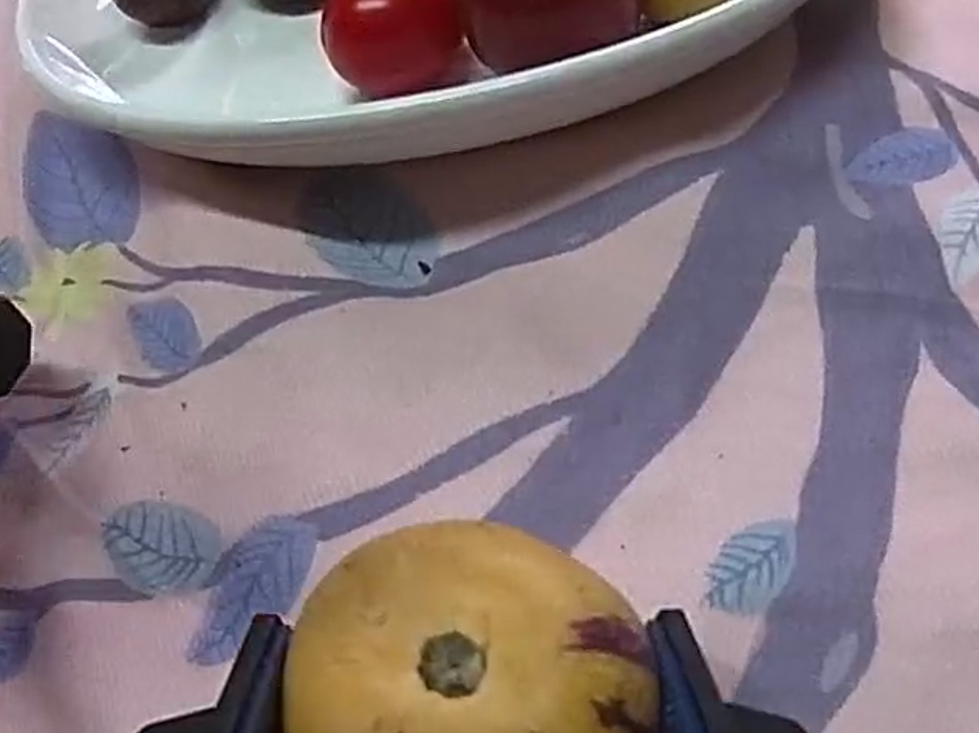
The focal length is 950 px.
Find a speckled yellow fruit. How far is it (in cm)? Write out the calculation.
Position in the image: (466, 682)
Endpoints: (282, 710), (656, 710)
Size in pixels = 656 − 282 = 374 px
Real size ≈ 4.3 cm
Depth = focal length × real size / size in pixels = 950 × 4.3 / 374 = 10.9 cm
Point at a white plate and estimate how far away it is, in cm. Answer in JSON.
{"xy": [242, 88], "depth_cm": 23.6}
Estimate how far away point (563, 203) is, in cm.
19.4
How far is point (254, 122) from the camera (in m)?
0.18
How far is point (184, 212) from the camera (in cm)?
21.6
